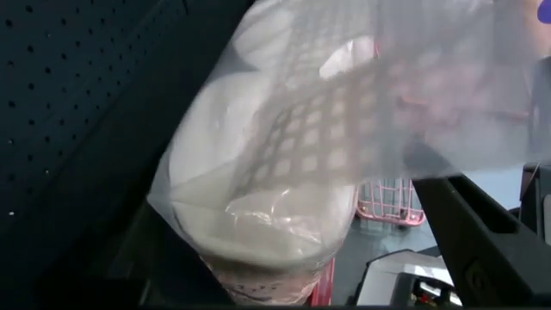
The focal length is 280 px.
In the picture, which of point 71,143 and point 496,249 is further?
point 71,143

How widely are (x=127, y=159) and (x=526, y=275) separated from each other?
0.35m

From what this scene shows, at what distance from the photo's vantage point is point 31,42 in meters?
0.29

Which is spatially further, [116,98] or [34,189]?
[116,98]

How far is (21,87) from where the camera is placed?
279mm

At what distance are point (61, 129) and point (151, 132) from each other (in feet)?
0.30

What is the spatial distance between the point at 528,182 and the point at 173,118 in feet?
1.65

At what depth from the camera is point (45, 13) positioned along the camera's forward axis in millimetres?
297

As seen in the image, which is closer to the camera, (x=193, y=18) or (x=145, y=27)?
(x=145, y=27)

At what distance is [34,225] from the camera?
0.29 meters

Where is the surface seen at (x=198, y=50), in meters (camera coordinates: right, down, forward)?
(-0.120, -0.174, 0.450)

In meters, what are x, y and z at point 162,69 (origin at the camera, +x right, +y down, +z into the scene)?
(-0.165, -0.133, 0.418)

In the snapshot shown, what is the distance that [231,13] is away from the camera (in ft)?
1.72

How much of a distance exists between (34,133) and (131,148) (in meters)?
0.09

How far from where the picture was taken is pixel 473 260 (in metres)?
0.08

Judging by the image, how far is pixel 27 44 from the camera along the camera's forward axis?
28.4 cm

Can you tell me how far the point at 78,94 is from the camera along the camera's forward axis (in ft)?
1.07
